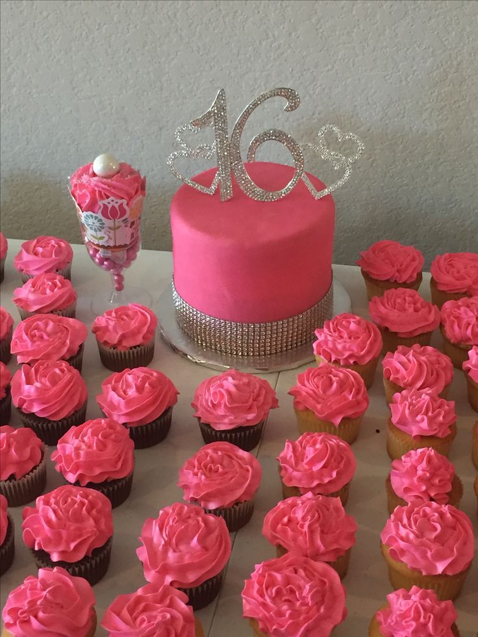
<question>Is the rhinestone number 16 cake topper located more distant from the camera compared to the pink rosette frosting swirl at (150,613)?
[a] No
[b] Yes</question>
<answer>[b]</answer>
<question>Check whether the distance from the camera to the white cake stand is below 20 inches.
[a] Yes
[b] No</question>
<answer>[b]</answer>
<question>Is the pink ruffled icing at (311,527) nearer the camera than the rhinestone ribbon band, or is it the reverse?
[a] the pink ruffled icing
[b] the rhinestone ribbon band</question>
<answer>[a]</answer>
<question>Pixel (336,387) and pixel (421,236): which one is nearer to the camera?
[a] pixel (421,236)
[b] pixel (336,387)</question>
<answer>[b]</answer>
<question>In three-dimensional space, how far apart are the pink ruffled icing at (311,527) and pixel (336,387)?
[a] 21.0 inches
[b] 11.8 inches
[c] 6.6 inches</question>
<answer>[c]</answer>
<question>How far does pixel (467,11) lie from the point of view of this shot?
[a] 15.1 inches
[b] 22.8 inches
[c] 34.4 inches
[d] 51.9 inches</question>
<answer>[d]</answer>
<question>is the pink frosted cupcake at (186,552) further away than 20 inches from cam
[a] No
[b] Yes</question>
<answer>[b]</answer>
